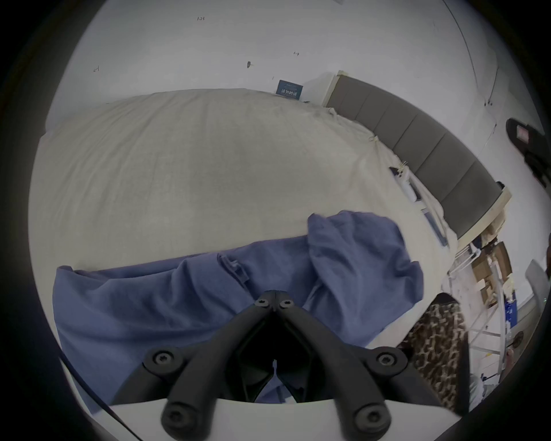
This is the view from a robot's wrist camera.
estimated depth of the surface at (352, 125) (cm)	69.3
dist the surface at (399, 271) to the surface at (291, 201) (cm)	18.7
depth of the surface at (370, 93) (cm)	60.0
